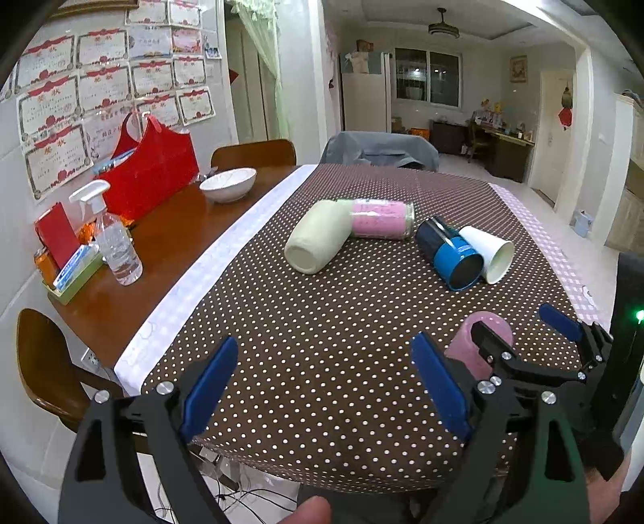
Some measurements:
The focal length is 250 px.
1. To give the white paper cup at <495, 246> more sideways clearance from the spray bottle at <117, 263>, which way should the white paper cup be slid in the image, right or left?
Right
2. To get the white paper cup out of the picture by the longest sideways route, do I slide it left or right?
Left
3. Trimming the picture from its right side, which would disappear sooner: the pink-wrapped jar or the spray bottle at <117, 263>?
The pink-wrapped jar
